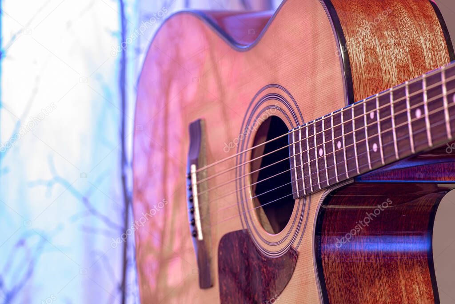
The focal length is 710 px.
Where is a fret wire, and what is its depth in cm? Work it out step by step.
Pixel: (409, 117)
Edges: (405, 82), (412, 152)
Apparent span = √((412 − 405)² + (152 − 82)²) = 70 px
Real span ≈ 4.5 cm
Distance = focal length × real span / apparent span = 710 × 4.5 / 70 = 45.6 cm
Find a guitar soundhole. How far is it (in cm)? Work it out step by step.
Pixel: (271, 176)
Edges: (270, 116), (273, 233)
Apparent span = √((273 − 270)² + (233 − 116)²) = 117 px
Real span ≈ 10.4 cm
Distance = focal length × real span / apparent span = 710 × 10.4 / 117 = 63.1 cm
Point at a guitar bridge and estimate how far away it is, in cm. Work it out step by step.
Pixel: (199, 203)
Edges: (193, 122), (204, 287)
Apparent span = √((204 − 193)² + (287 − 122)²) = 165 px
Real span ≈ 16.5 cm
Distance = focal length × real span / apparent span = 710 × 16.5 / 165 = 71.0 cm
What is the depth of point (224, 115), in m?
0.69
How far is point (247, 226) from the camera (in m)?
0.63
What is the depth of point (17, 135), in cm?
94.2
